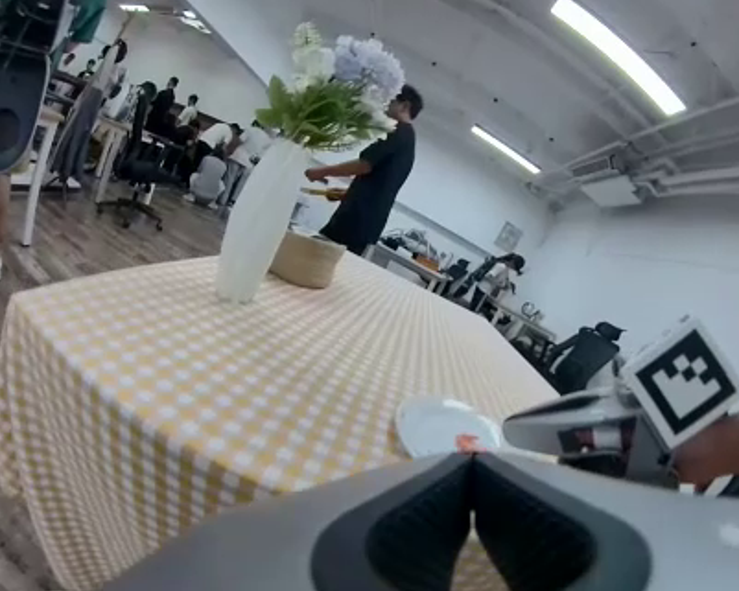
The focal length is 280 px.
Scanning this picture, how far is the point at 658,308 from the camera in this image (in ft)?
5.674

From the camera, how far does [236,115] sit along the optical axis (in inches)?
183.18

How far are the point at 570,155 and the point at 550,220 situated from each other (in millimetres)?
1669

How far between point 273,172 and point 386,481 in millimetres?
360

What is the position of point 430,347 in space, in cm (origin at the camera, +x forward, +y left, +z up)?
(53.6, -11.7, -10.3)

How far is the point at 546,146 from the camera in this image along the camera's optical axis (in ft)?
11.786

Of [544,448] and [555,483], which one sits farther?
[544,448]

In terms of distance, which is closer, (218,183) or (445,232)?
(218,183)

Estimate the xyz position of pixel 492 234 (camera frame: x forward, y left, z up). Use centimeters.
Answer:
(505.7, -237.1, 125.4)

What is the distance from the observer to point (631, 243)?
2424 mm

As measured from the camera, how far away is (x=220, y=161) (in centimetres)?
439.7

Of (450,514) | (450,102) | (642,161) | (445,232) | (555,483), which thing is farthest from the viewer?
(445,232)

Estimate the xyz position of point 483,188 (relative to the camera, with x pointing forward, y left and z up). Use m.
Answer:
(4.962, -2.124, 2.158)

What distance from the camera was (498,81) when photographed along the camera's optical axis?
303.4 cm

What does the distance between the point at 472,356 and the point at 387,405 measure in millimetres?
373

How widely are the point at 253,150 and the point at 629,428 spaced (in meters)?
5.866

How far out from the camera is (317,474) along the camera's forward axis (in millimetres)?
180

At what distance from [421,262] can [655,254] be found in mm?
2689

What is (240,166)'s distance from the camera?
4.872 m

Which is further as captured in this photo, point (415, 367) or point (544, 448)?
point (415, 367)

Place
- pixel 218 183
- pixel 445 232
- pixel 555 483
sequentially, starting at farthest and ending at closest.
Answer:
pixel 445 232
pixel 218 183
pixel 555 483

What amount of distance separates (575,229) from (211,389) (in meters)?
5.230

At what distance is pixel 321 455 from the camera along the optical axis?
198 mm
